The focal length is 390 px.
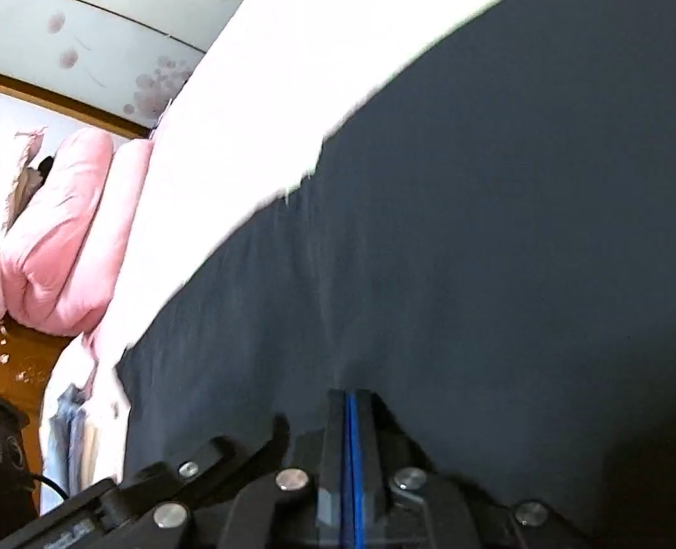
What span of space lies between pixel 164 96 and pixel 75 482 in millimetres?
1994

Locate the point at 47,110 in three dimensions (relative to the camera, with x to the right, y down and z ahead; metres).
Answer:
(-1.598, -0.926, 1.574)

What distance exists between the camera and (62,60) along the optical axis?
1.44 metres

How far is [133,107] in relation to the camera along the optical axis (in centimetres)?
184.3

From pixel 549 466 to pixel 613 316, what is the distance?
4.7 cm

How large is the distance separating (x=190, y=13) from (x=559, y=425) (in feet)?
6.54

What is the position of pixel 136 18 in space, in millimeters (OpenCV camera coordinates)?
(-952, -1227, 1378)

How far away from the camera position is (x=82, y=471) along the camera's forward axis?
1.355ft

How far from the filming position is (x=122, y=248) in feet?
3.31

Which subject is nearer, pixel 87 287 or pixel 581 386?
pixel 581 386

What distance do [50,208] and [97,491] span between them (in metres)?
1.17

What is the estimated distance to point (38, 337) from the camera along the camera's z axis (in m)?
1.07

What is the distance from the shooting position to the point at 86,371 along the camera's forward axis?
74.1cm

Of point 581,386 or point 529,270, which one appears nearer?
point 581,386

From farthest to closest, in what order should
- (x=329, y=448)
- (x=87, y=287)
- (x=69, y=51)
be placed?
(x=69, y=51) → (x=87, y=287) → (x=329, y=448)

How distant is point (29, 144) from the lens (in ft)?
3.02

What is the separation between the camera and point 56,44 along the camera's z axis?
1342 millimetres

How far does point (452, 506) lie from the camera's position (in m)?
0.06

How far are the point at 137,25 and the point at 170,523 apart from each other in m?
2.06

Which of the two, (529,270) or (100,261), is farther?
(100,261)

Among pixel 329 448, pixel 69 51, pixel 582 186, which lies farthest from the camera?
pixel 69 51

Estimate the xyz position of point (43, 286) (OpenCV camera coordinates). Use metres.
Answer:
(-0.854, 0.022, 0.902)

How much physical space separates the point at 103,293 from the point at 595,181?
1.14 meters
